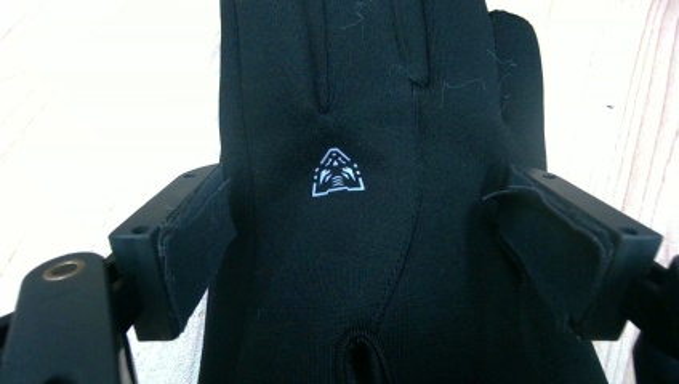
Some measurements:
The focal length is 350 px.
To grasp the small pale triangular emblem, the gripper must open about 0.5 inches.
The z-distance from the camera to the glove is 4.0 inches.
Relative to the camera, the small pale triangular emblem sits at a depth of 4.1 inches.
